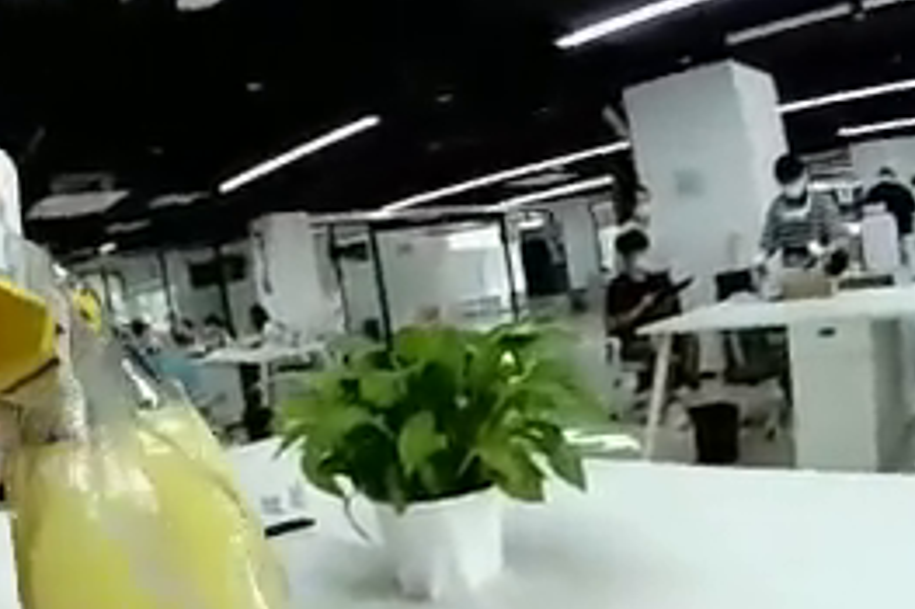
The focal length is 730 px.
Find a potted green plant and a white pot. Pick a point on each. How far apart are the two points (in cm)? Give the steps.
Potted green plant: at (433, 422), depth ~ 74.0 cm
White pot: at (447, 544), depth ~ 80.3 cm
Difference across the image ~ 14.5 cm
Depth difference = 80.3 - 74.0 = 6.3 cm
Total distance = sqrt(difference across the image**2 + depth difference**2) = sqrt(14.5**2 + 6.3**2) = 15.8 cm
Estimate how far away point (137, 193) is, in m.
5.53
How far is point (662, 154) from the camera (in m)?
5.26
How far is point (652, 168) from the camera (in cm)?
533.8
